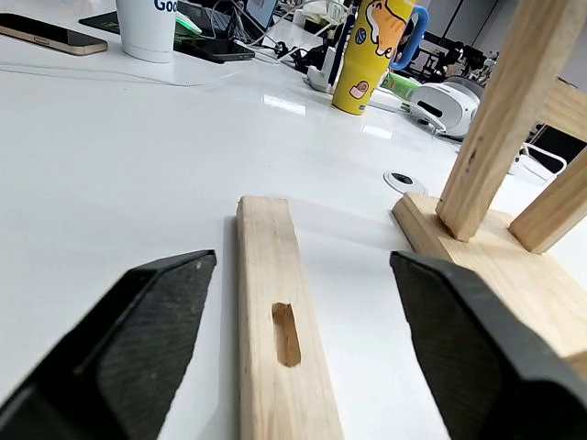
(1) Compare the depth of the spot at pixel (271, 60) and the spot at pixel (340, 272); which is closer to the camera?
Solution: That would be the spot at pixel (340, 272).
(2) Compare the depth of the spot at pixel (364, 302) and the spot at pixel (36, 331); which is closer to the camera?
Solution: That would be the spot at pixel (36, 331).
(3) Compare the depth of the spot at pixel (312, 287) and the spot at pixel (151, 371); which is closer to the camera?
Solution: That would be the spot at pixel (151, 371).
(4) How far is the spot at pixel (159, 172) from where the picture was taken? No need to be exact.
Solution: Somewhere near 214 millimeters.
